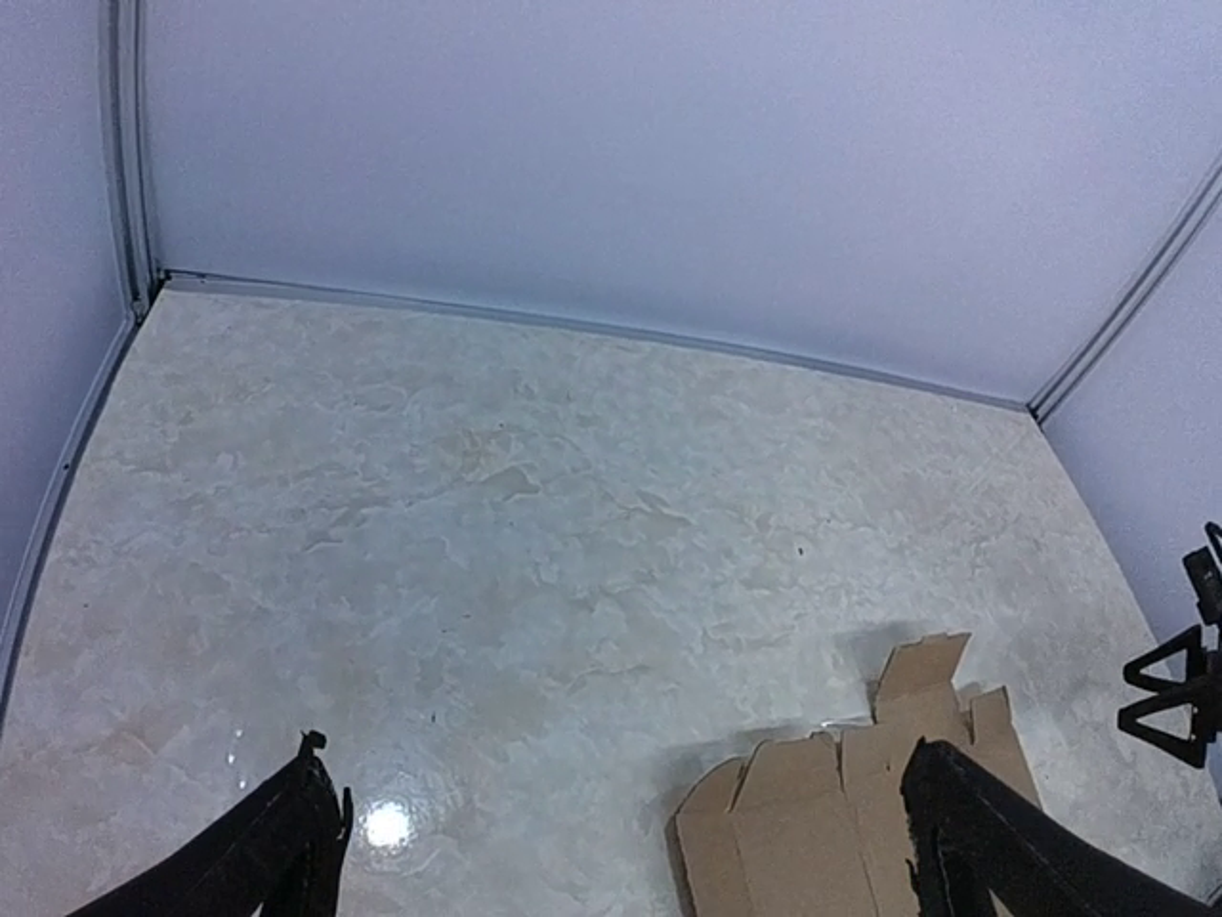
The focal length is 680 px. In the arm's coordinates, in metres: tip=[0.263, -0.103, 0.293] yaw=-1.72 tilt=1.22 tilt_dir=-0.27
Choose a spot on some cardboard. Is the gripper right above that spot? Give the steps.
Cardboard: at (791, 831)
Spot straight below the gripper: (449, 909)
Gap right in the image ≈ 0.210 m
Gap up in the image ≈ 0.054 m
Image right, in the arm's axes = (cos(yaw), sin(yaw)) = (cos(-1.72), sin(-1.72)) = (-0.149, -0.989)
Image up, in the arm's axes = (-sin(yaw), cos(yaw)) = (0.989, -0.149)
Move = gap right · image right + gap up · image up = 0.210 · (-0.149, -0.989) + 0.054 · (0.989, -0.149) = (0.022, -0.216) m
Goal = tip + move = (0.263, -0.103) + (0.022, -0.216) = (0.285, -0.319) m
Length of the move = √(0.022² + (-0.216)²) = 0.217 m
Lined up (within 0.02 m)? 0.217 ≥ 0.02, so no
